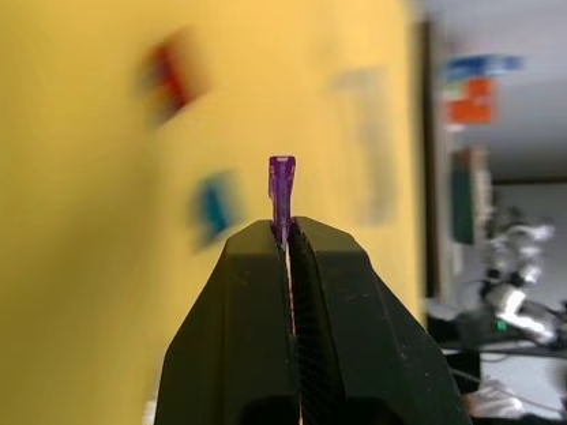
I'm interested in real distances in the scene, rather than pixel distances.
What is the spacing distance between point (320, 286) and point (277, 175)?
37 mm

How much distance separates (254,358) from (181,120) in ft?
0.369

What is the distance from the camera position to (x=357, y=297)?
71 mm

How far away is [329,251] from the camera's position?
0.256ft

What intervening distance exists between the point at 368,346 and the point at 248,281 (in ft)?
0.058

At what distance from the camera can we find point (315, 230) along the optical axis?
8.7cm

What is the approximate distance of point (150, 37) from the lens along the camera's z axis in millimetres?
148

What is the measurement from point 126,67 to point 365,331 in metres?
0.102

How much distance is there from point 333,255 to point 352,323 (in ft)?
0.041

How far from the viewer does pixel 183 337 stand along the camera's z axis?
69 millimetres

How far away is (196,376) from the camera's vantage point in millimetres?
64

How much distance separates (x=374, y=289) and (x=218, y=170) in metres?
0.117

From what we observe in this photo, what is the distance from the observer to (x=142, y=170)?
0.467 feet

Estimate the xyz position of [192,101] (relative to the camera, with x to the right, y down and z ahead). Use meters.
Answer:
(-0.029, -0.035, 0.168)

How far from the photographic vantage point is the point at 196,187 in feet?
0.553

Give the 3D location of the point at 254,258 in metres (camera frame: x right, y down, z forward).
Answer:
(-0.004, 0.007, 0.077)

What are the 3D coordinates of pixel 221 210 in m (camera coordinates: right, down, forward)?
(-0.022, -0.001, 0.184)

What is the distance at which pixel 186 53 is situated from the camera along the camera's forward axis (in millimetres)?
164
